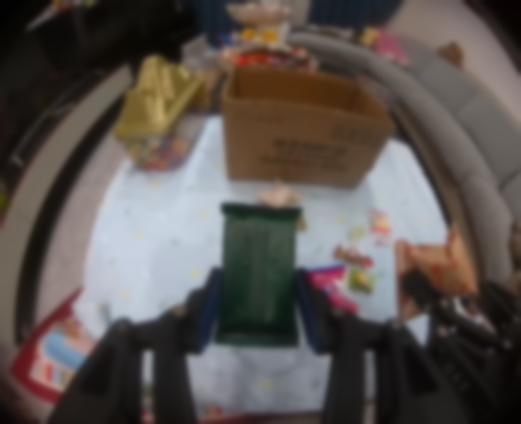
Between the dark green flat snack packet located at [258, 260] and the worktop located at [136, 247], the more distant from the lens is the worktop.
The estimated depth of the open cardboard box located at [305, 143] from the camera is 24.8 centimetres.
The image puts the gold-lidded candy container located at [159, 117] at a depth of 25.0 centimetres.
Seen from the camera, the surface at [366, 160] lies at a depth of 26.4 centimetres.
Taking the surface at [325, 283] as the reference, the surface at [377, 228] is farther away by 6.0 centimetres.
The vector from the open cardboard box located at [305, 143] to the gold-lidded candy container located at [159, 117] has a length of 22.1 centimetres.
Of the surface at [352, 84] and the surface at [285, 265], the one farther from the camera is the surface at [352, 84].
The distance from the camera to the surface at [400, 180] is 35.9 centimetres.
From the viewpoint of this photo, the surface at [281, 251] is 12.0 centimetres away.
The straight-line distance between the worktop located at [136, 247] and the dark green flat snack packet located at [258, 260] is 23.6 centimetres.
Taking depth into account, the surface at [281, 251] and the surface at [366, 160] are 23.6 centimetres apart.
